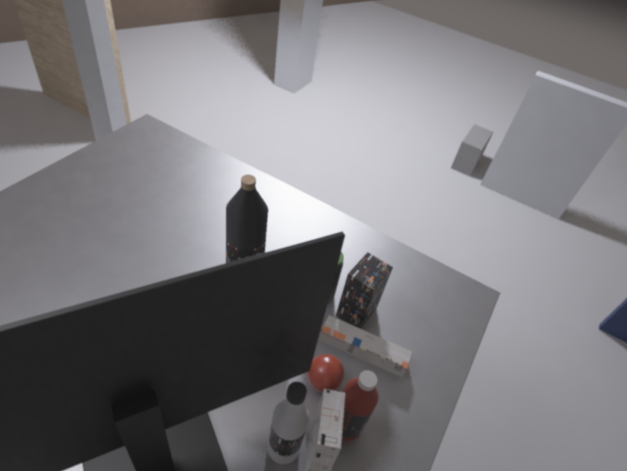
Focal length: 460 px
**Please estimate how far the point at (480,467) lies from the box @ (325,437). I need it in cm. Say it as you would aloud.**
one hundred twenty-seven centimetres

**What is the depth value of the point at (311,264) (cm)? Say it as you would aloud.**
fifty-eight centimetres

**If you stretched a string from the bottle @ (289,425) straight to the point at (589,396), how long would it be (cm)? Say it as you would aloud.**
one hundred seventy-seven centimetres

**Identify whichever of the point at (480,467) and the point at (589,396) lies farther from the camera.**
the point at (589,396)

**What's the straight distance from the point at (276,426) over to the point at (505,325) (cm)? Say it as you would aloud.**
one hundred seventy-two centimetres

